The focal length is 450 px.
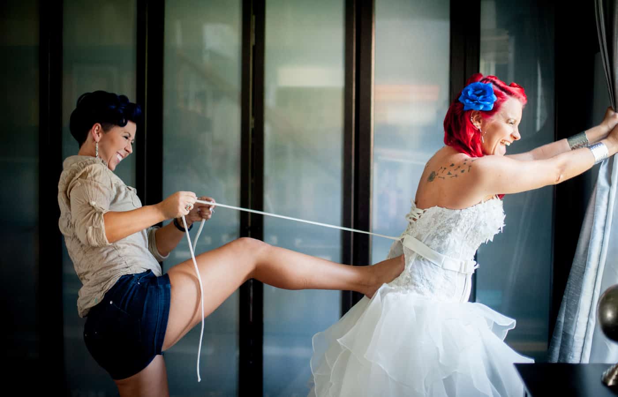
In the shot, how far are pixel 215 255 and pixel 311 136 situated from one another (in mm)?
996

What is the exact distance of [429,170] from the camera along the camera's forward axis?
1.68 m

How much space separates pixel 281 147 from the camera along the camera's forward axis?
2383mm

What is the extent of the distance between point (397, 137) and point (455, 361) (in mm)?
1274

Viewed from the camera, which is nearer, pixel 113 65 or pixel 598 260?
pixel 598 260

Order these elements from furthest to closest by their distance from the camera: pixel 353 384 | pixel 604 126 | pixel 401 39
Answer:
pixel 401 39 > pixel 604 126 > pixel 353 384

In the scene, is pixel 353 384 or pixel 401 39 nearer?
pixel 353 384

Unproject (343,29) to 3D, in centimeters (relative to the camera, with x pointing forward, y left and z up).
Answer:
(235, -18, 87)

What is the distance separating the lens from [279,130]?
238 cm

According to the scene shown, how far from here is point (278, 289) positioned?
2.42 meters

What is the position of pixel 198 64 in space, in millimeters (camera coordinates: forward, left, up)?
(2393, 579, 705)

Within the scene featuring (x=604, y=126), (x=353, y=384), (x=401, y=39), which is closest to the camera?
(x=353, y=384)

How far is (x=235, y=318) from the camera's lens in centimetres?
245

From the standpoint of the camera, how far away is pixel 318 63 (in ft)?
7.75

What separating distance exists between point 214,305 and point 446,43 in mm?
1711

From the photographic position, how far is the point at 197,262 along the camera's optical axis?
1.58 metres

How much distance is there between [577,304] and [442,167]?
0.86 meters

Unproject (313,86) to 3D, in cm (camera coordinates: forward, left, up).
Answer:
(237, -2, 58)

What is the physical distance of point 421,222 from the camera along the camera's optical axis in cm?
159

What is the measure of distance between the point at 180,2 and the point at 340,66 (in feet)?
2.97

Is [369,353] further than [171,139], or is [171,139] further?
[171,139]

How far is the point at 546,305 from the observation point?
91.2 inches

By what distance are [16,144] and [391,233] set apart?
2.02 m
